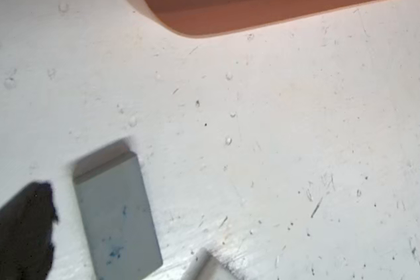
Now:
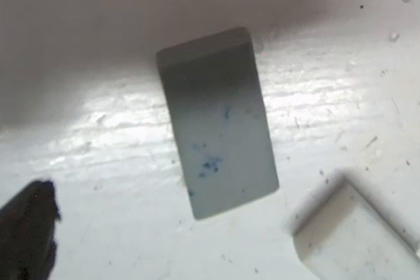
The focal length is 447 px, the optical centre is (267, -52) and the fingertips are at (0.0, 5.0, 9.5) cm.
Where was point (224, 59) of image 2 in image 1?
[120, 171]
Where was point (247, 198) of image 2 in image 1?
[141, 275]
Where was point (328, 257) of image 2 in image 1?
out of view
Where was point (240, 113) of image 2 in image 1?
[133, 210]
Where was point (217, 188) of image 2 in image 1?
[120, 271]
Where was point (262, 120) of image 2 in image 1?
[148, 215]
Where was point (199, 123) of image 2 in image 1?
[105, 221]
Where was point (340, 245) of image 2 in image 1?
out of view
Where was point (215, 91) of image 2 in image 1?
[115, 196]
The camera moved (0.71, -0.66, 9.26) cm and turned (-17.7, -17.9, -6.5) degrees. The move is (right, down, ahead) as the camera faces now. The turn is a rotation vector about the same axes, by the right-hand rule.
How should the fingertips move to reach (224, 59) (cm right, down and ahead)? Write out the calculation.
Same point in image 1: (120, 171)
Lens distortion: small, but non-square pixels can throw off triangulation
Depth by eye: about 11.4 cm
Right of the camera: about -1.1 cm
Down from the camera: about 2.6 cm
From the fingertips = (right, down, depth) - fingertips = (-1.1, 2.6, 11.4) - (0.0, 5.0, 9.5) = (-1.1, -2.4, 1.9) cm
Between the fingers? no
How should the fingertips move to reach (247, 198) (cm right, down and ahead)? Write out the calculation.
Same point in image 1: (141, 275)
Lens distortion: small
With the camera's turn undone = (141, 275) rotated by (17.7, 17.9, 6.5) degrees = (270, 83)
Shift in y = 83 - 198 = -115 px
Pixels from centre = 83 - (-52) = 135 px
Depth = (focal length * move down - pixels from centre * move ahead) / shift = (447 * (-0.66) - 135 * 9.26) / (-115) = (-295.02 - 1250.1) / (-115) = -1545.12 / (-115) = 13.4 cm
Right of the camera: about -0.6 cm
Down from the camera: about 7.0 cm
From the fingertips = (right, down, depth) - fingertips = (-0.6, 7.0, 13.4) - (0.0, 5.0, 9.5) = (-0.6, 2.0, 3.9) cm
Between the fingers? no
